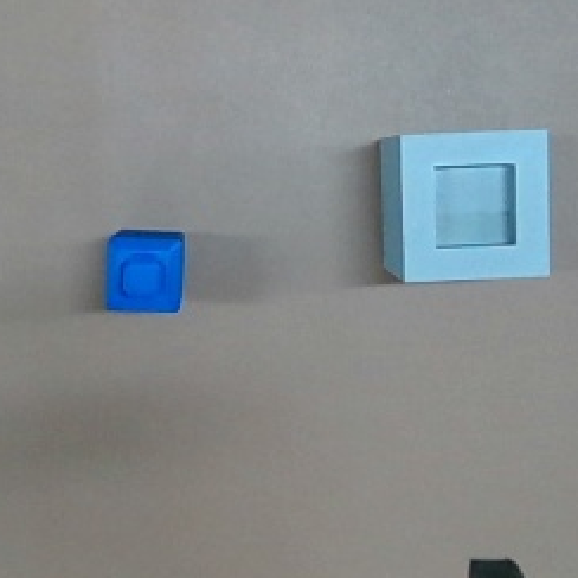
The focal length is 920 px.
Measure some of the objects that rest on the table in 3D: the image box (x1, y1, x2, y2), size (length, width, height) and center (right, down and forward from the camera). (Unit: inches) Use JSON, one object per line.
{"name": "small blue cube", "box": [104, 230, 185, 313], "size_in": [1.8, 1.8, 2.9], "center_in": [-3.6, -0.6, 23.4]}

